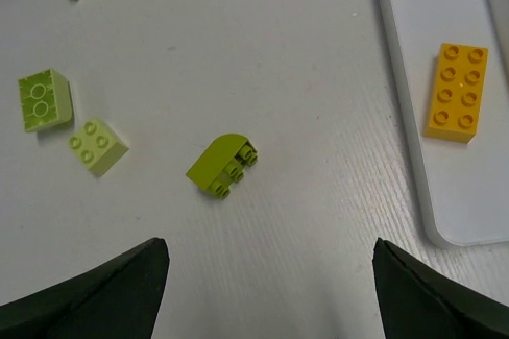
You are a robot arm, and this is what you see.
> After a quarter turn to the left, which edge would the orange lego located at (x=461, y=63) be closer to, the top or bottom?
Top
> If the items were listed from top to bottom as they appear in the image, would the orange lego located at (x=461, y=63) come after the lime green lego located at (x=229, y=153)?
No
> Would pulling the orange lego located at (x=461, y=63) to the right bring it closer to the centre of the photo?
No
